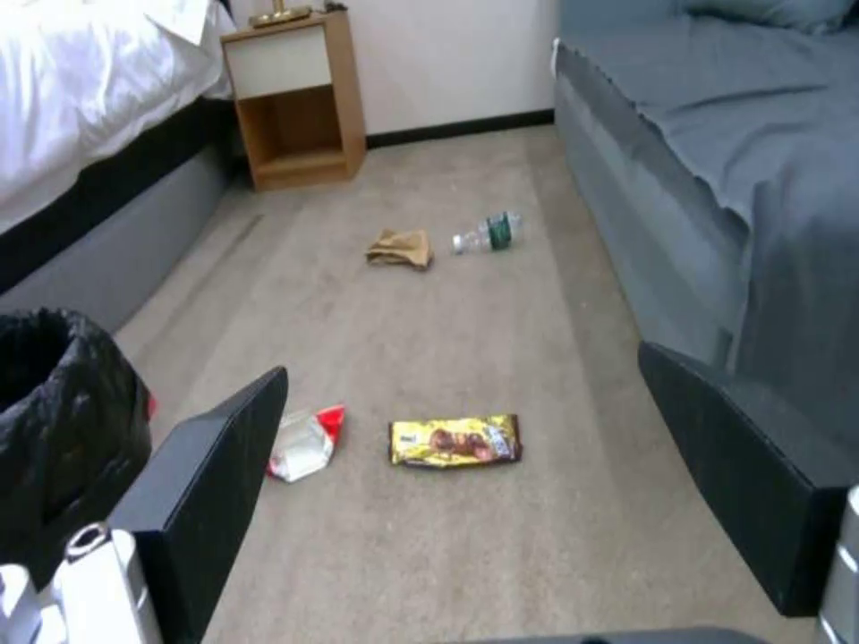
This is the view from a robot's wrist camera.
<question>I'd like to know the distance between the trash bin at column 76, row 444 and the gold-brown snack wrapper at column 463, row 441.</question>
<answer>48.8 cm.</answer>
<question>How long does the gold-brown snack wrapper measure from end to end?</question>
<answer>20.2 cm.</answer>
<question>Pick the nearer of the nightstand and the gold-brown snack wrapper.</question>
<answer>The gold-brown snack wrapper.</answer>
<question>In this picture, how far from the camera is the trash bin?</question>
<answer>48.0 cm.</answer>
